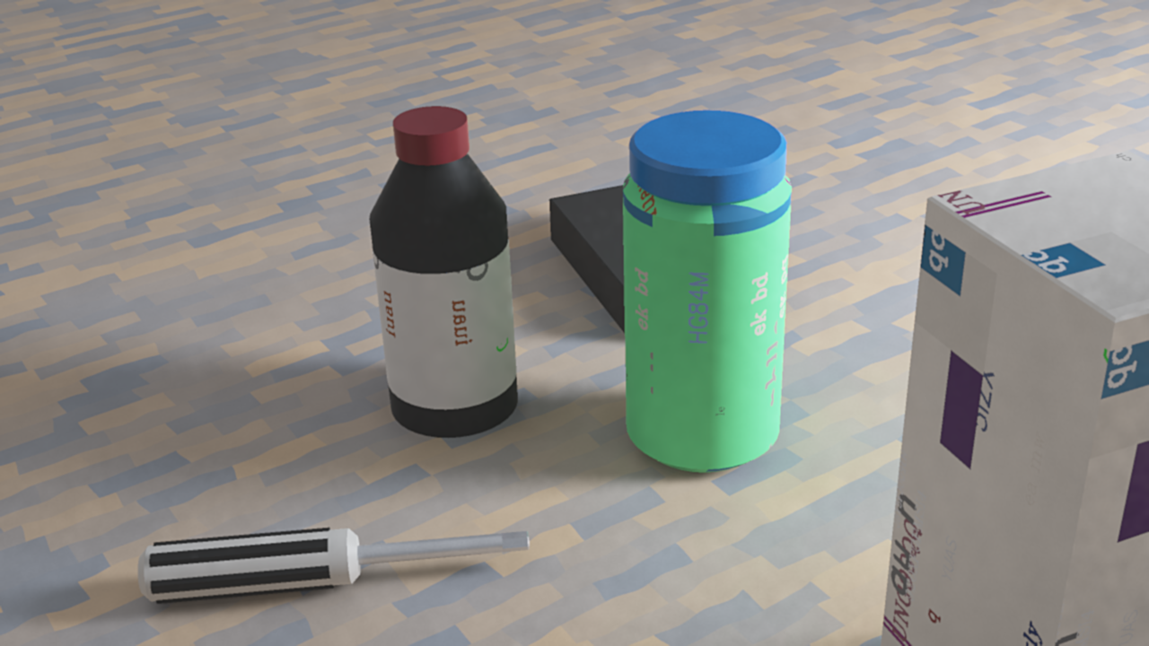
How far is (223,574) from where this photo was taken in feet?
1.728

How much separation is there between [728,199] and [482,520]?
0.528ft

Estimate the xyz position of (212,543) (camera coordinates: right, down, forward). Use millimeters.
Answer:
(-134, 81, 533)

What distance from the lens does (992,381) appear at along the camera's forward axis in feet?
1.293

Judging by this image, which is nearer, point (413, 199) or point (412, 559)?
point (412, 559)

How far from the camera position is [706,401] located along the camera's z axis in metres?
0.571

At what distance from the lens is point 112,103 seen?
97.3cm

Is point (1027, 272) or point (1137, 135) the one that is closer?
point (1027, 272)

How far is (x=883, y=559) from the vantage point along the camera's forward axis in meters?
0.546

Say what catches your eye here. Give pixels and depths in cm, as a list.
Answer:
- jar (705,287): 54.5 cm

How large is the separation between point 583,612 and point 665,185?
0.159 metres

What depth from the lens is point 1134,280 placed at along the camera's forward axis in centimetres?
35.8

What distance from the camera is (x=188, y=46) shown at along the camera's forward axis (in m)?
1.067

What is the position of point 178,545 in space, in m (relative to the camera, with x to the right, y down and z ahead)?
(-0.146, 0.082, 0.533)

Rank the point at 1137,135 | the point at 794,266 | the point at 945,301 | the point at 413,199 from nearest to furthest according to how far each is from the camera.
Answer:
the point at 945,301, the point at 413,199, the point at 794,266, the point at 1137,135

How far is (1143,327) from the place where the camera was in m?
0.347

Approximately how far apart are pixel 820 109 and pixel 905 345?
0.955 feet

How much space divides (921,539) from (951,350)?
71 millimetres
